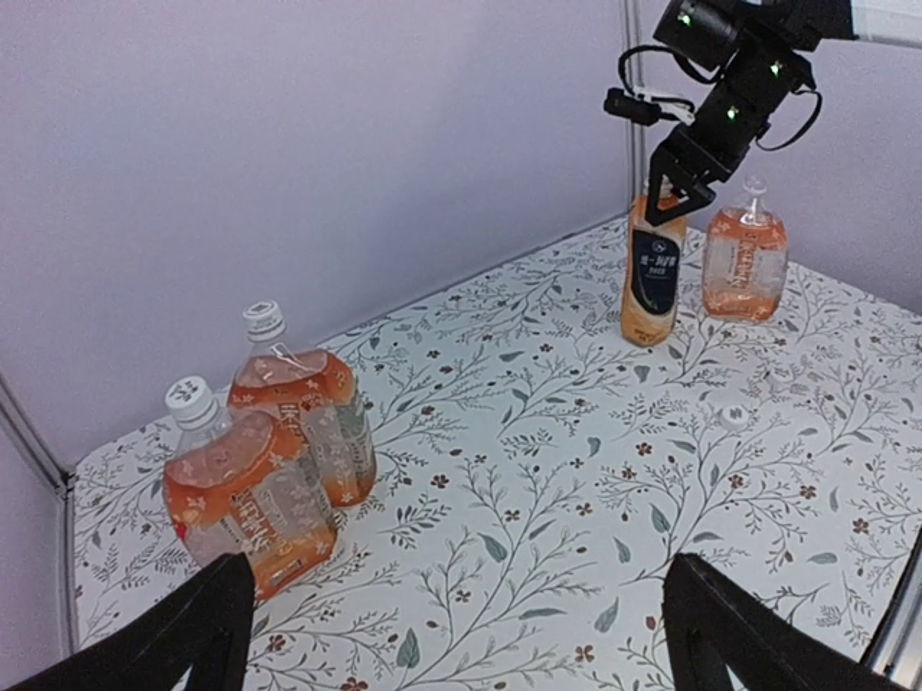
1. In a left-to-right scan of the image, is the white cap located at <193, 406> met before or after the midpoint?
before
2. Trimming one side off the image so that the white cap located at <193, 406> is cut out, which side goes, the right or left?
left
